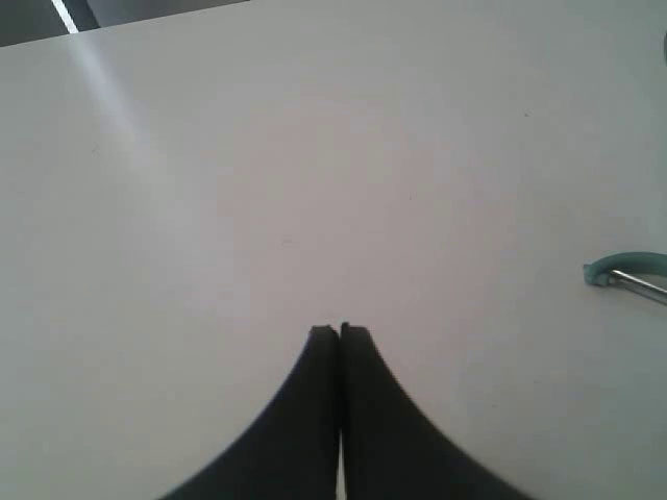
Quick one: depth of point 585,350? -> 24.0 centimeters
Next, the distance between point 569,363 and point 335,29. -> 44.1 centimeters
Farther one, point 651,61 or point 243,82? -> point 243,82
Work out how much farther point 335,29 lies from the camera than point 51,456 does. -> 32.0 centimeters
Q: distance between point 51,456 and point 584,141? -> 36.3 centimeters
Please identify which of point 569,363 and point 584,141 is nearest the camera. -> point 569,363
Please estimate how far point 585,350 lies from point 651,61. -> 28.6 centimeters
